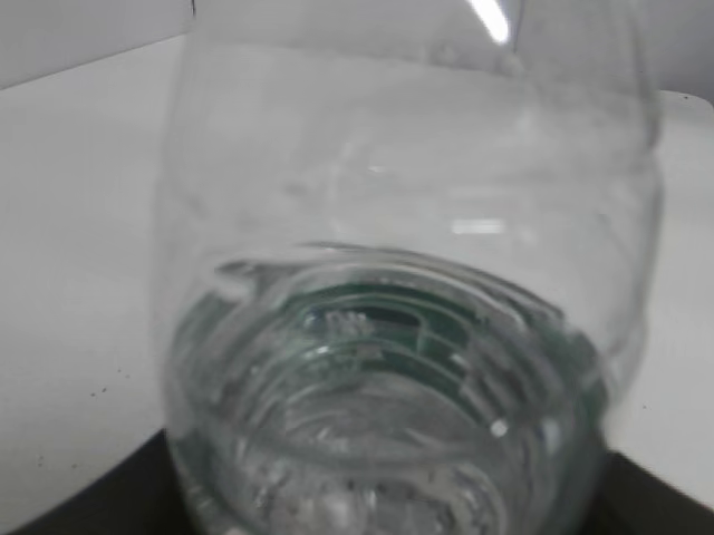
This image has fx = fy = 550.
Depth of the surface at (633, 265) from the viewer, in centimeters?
28.1 cm
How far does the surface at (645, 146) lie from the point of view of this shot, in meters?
0.407 m
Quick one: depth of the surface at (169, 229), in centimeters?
28.1 cm
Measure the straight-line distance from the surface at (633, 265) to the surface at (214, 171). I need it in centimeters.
23.9 cm
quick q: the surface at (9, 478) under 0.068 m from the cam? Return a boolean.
false
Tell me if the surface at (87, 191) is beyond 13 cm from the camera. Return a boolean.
true
